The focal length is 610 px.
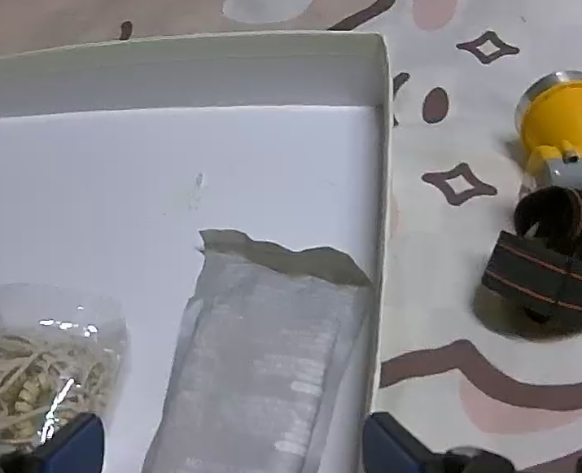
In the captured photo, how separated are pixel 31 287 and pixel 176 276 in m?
0.07

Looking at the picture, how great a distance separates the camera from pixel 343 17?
0.37 meters

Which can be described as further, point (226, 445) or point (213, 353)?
point (213, 353)

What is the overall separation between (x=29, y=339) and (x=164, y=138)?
0.467ft

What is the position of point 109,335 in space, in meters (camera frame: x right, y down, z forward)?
(-0.078, 0.042, 0.251)

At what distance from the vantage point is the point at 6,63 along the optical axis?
13.21 inches

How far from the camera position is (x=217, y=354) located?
239 millimetres

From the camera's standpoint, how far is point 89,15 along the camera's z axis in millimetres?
420

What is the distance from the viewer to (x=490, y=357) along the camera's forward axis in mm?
235

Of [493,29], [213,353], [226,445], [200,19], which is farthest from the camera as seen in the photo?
[200,19]

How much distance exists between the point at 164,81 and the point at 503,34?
201 millimetres

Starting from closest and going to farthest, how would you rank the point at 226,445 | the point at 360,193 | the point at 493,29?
the point at 226,445 < the point at 360,193 < the point at 493,29

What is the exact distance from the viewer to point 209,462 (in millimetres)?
211

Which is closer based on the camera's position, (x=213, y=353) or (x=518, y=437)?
(x=518, y=437)

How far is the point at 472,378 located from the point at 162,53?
22.9 cm

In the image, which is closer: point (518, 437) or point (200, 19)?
point (518, 437)

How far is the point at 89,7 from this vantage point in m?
0.42

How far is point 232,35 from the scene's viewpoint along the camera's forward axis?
1.003 ft

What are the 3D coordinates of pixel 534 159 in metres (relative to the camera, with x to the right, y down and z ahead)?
(0.103, -0.033, 0.241)

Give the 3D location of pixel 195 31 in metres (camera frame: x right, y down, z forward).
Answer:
(-0.063, -0.140, 0.395)

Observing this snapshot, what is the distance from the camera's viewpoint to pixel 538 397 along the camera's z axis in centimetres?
22.1

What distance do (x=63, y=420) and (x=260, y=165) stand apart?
161 mm

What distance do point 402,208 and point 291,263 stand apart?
0.220 feet
